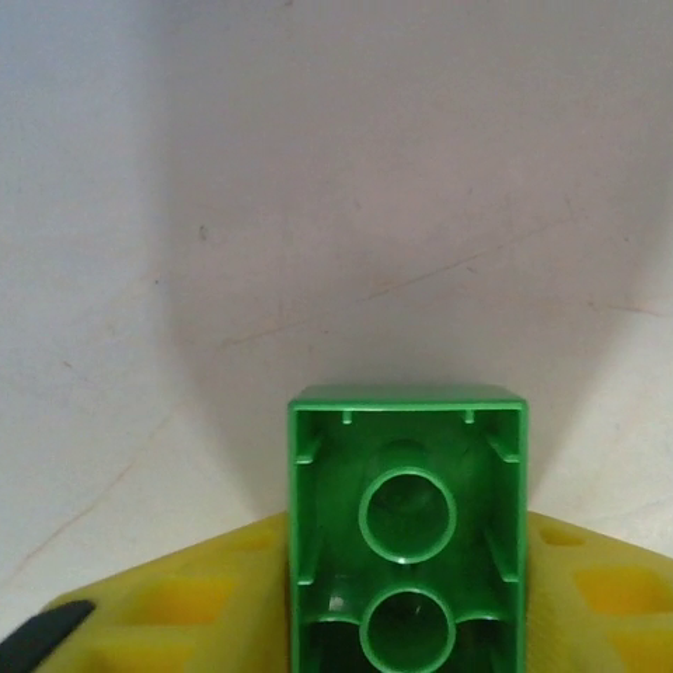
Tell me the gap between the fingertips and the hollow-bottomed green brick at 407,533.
Around 1.6 cm, I'd say.
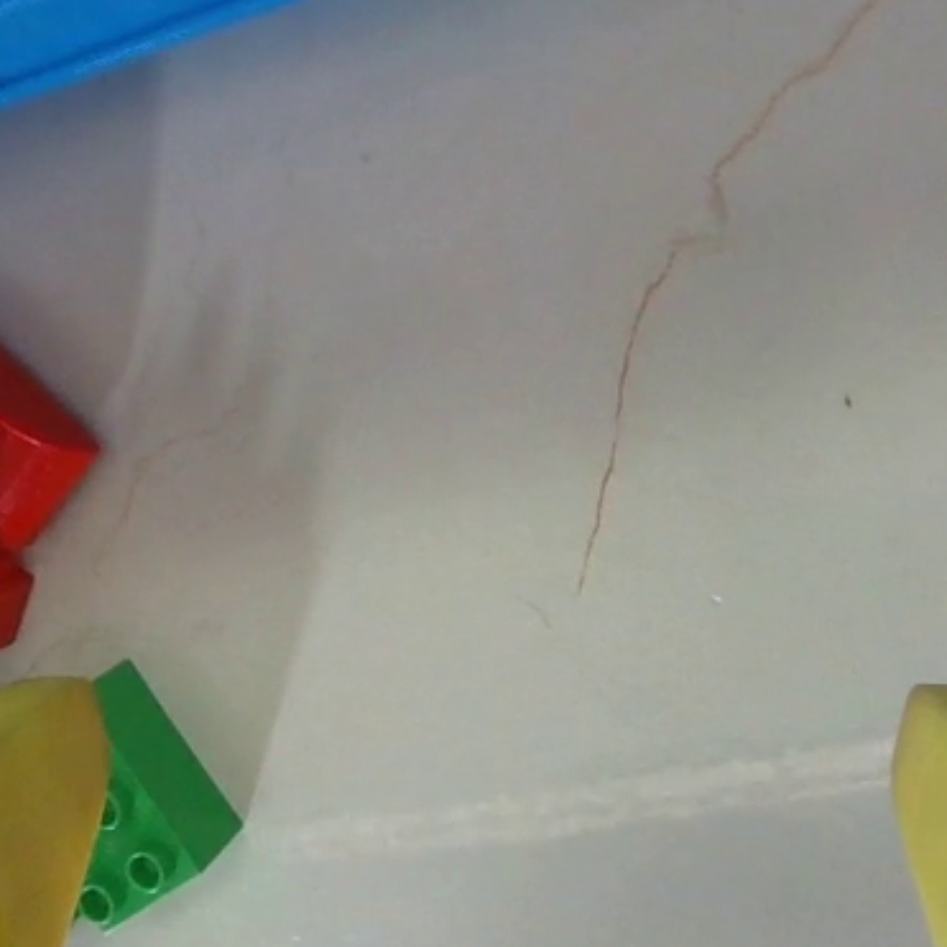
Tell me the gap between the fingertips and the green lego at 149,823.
Around 15.5 cm, I'd say.
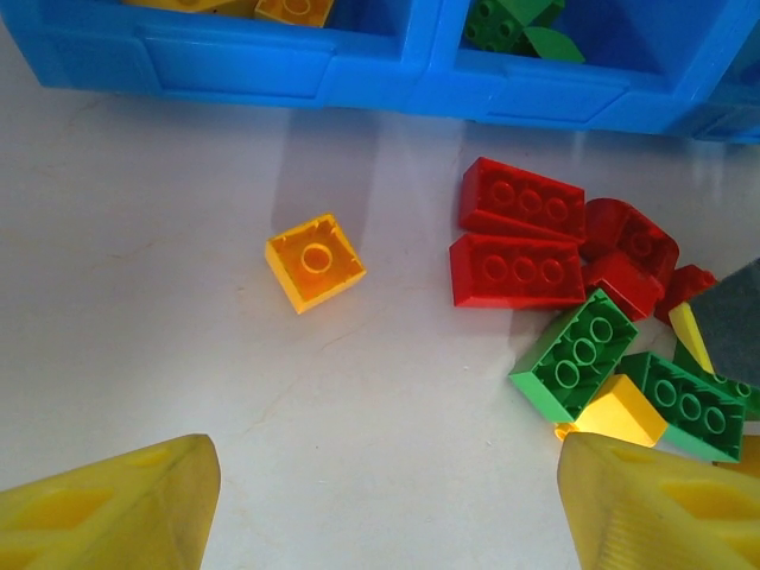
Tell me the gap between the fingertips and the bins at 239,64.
Around 16.2 cm, I'd say.
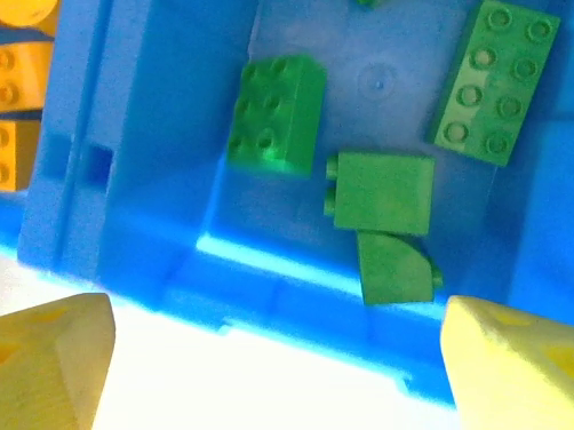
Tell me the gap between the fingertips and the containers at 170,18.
Around 8.3 cm, I'd say.
